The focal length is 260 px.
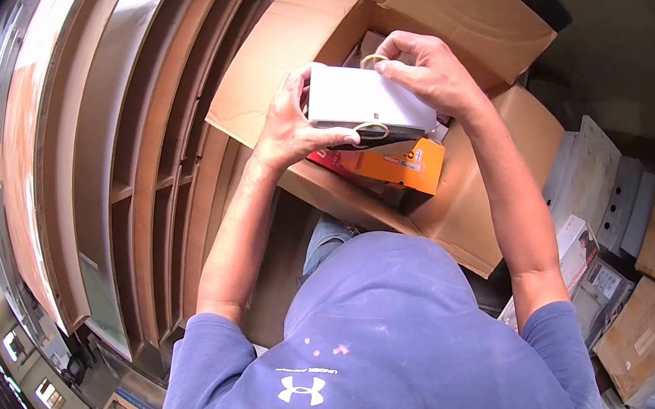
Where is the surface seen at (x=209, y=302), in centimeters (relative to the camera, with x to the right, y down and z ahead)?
(-17.2, 13.7, 32.5)

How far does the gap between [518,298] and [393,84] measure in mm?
323

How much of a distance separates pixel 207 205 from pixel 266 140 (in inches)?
20.12

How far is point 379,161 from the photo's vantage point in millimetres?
543

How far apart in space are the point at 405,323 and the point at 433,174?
43.0 cm

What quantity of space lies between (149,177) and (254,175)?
36.5 centimetres

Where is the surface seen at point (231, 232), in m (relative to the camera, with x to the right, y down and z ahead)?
(-0.130, 0.036, 0.331)

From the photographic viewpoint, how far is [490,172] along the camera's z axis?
252mm

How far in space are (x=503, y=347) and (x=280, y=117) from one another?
361 millimetres

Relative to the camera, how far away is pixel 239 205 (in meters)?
0.329

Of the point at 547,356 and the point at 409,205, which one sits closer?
the point at 547,356

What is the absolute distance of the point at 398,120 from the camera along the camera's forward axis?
0.301 m

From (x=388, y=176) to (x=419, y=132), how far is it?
9.58 inches

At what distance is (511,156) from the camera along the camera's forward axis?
22.2 centimetres

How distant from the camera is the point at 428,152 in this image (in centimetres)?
57.4

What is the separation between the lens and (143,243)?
1.812 ft

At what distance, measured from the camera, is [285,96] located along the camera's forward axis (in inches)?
11.49

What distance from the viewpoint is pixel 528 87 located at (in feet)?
2.780

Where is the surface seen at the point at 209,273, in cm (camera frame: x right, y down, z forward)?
(-17.0, 9.6, 33.3)
